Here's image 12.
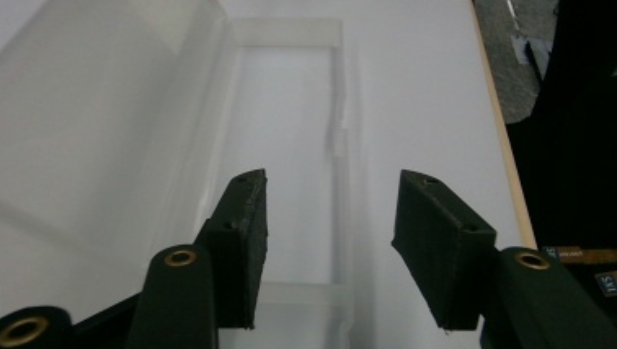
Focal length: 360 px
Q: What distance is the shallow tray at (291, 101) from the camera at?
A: 0.209 m
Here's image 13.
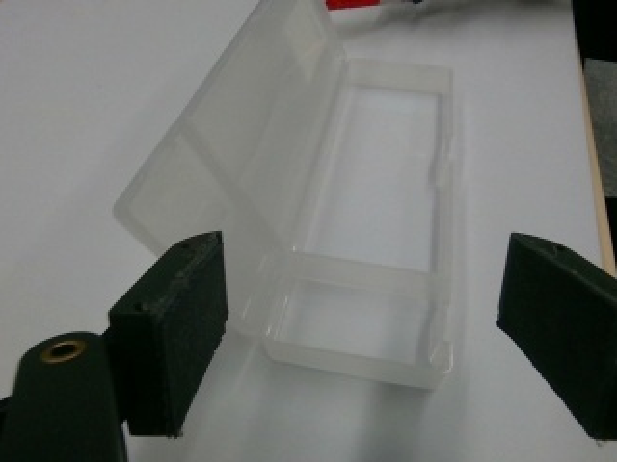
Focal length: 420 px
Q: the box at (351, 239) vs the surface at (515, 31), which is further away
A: The surface at (515, 31)
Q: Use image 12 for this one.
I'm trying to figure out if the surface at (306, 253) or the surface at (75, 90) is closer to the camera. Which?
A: The surface at (75, 90)
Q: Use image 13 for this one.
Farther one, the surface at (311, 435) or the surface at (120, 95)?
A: The surface at (120, 95)
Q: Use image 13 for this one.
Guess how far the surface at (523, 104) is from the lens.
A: 0.281 m
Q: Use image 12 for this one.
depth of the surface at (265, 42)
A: 0.243 m
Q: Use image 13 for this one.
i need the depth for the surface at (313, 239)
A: 0.215 m
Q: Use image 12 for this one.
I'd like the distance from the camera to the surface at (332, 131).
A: 0.196 m
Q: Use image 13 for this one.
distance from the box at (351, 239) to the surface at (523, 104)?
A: 0.170 m
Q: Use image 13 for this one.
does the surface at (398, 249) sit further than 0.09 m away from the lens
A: Yes
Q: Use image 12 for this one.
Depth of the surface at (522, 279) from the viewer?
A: 0.063 m
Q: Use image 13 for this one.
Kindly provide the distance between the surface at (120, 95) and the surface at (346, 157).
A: 0.173 m
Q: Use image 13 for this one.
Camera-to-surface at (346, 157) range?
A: 0.254 m
